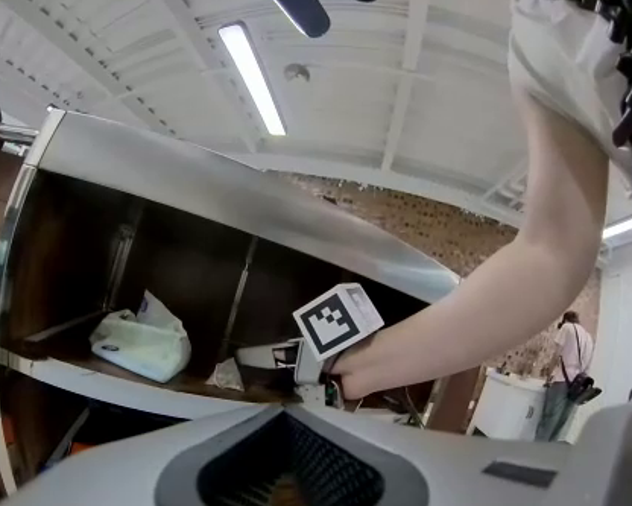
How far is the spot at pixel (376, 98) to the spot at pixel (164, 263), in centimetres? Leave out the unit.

211.5

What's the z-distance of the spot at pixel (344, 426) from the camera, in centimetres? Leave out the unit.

8.0

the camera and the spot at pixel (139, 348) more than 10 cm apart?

Yes.

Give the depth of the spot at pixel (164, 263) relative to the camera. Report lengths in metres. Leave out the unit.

0.541

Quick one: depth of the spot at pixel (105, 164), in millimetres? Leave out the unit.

178

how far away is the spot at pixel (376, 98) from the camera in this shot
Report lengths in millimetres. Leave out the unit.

1862

